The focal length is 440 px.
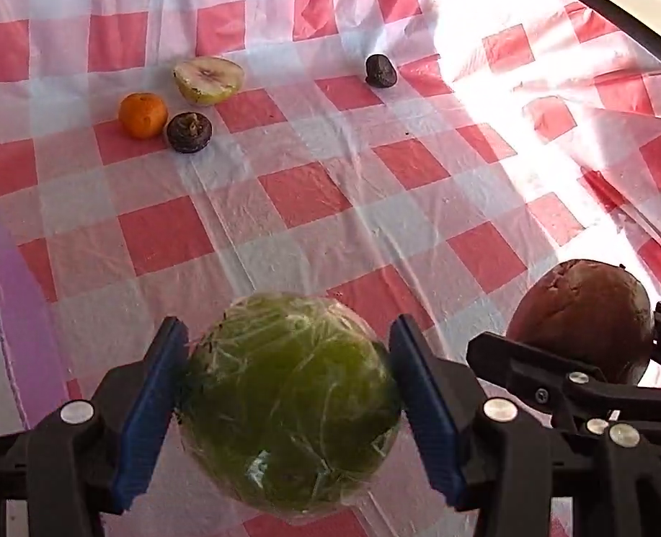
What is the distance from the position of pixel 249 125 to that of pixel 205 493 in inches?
11.82

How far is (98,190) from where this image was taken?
0.302 meters

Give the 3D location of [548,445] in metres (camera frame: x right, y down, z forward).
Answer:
(0.041, 0.034, 0.072)

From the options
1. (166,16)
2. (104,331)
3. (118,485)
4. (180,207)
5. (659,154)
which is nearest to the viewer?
(118,485)

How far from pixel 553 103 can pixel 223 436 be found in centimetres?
50.6

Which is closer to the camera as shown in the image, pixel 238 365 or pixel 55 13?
pixel 238 365

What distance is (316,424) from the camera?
0.304 ft

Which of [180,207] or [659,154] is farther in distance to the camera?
[659,154]

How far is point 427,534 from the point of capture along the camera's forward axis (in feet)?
0.736

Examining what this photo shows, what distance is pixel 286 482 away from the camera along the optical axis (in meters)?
0.092

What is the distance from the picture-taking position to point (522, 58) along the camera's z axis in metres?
0.433

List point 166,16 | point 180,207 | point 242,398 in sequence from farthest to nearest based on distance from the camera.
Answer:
point 166,16 > point 180,207 > point 242,398

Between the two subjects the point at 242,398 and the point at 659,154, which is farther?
the point at 659,154

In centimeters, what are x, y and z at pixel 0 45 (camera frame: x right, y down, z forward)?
(-26.5, -17.3, 25.0)

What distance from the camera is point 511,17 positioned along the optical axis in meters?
0.426

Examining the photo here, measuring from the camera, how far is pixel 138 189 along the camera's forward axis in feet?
1.026

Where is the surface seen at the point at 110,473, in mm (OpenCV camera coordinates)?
(-38, 38, 67)

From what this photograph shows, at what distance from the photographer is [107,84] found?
344 millimetres

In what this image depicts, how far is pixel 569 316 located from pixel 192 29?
393mm

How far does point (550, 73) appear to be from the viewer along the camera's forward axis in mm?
422

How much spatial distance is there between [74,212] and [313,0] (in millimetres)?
331

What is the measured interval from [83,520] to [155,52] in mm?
406

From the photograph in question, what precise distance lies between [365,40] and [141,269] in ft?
1.208
